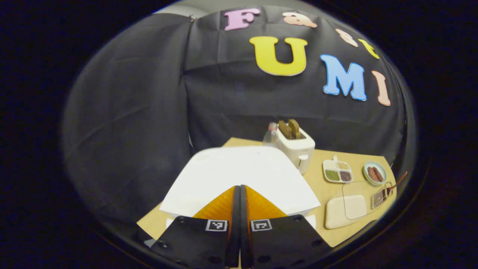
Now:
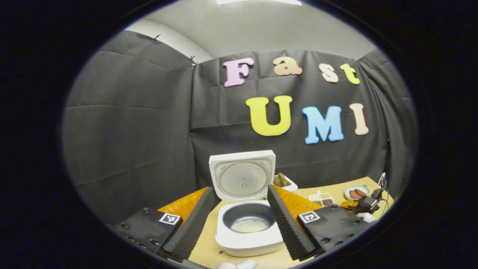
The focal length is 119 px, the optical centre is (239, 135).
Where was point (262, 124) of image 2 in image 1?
[270, 62]
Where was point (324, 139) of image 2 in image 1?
[345, 93]
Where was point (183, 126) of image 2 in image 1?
[175, 69]
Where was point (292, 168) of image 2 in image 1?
[305, 120]
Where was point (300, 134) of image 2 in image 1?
[317, 80]
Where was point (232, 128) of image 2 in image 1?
[233, 66]
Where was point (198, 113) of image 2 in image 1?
[193, 55]
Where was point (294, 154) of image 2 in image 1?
[309, 103]
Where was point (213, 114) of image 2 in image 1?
[210, 53]
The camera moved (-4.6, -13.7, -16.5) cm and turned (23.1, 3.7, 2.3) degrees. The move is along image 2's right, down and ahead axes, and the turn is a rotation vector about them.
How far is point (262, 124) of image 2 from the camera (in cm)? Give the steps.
Match in image 1: (270, 62)
Lens distortion: too large to triangulate
Depth by eye ≈ 89.3 cm
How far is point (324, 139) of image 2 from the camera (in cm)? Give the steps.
Match in image 1: (345, 93)
Lens distortion: too large to triangulate
Depth by eye ≈ 76.9 cm
